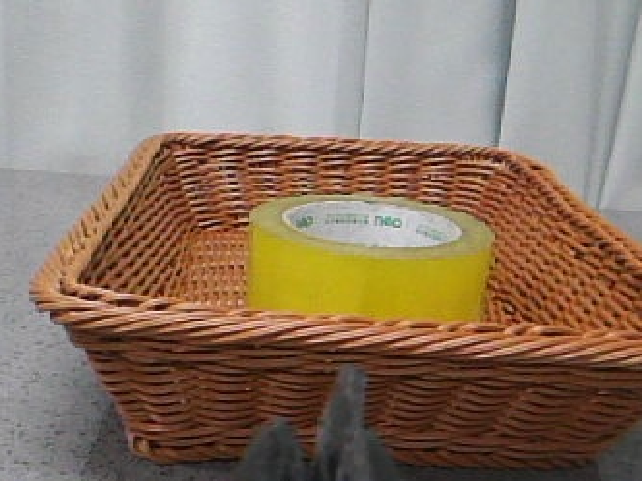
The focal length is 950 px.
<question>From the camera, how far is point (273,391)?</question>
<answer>31.1 cm</answer>
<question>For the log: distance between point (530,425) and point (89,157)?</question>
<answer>54.2 cm</answer>
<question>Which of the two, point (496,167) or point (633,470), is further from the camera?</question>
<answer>Point (496,167)</answer>
